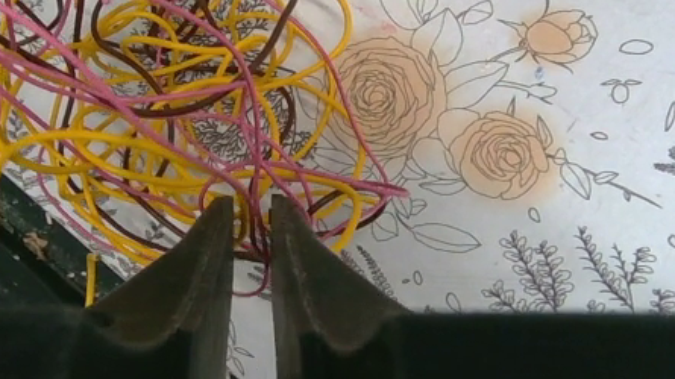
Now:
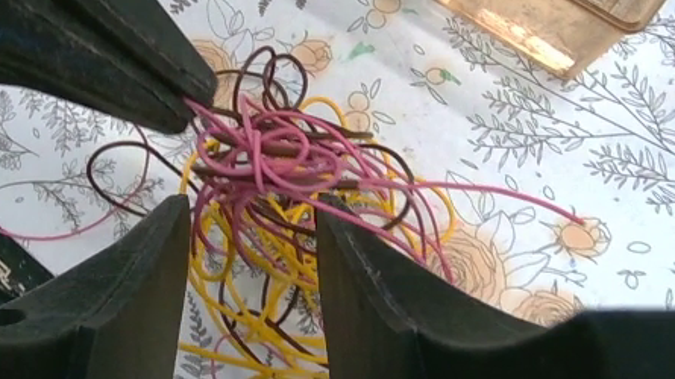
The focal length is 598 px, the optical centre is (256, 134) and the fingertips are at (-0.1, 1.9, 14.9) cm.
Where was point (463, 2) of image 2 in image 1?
out of view
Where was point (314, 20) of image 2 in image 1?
out of view
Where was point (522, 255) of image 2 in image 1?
[471, 66]
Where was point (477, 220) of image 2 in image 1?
[413, 23]
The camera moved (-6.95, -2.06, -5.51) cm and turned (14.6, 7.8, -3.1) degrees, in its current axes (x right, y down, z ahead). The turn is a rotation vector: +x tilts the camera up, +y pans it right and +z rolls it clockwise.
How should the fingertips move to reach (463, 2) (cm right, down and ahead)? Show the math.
Same point in image 1: out of view, so can't triangulate
Depth by eye ≈ 26.1 cm
Right of the camera = (x − centre x) × depth ÷ focal length = (463 − 256) × 26.1 ÷ 598 = 9.0 cm
Down from the camera = (y − centre y) × depth ÷ focal length = (2 − 134) × 26.1 ÷ 598 = -5.8 cm
Offset = (right, down, depth) − fingertips = (9.0, -5.8, 26.1) − (-0.1, 1.9, 14.9) = (9.1, -7.7, 11.2) cm
Is that point where the fingertips would close? no
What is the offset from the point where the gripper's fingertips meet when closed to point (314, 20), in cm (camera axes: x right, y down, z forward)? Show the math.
Same point in image 1: out of view, so can't triangulate
Depth by eye ≈ 28.7 cm
Right of the camera = (x − centre x) × depth ÷ focal length = (314 − 256) × 28.7 ÷ 598 = 2.8 cm
Down from the camera = (y − centre y) × depth ÷ focal length = (20 − 134) × 28.7 ÷ 598 = -5.5 cm
Offset = (right, down, depth) − fingertips = (2.8, -5.5, 28.7) − (-0.1, 1.9, 14.9) = (2.9, -7.4, 13.8) cm
Is that point where the fingertips would close? no
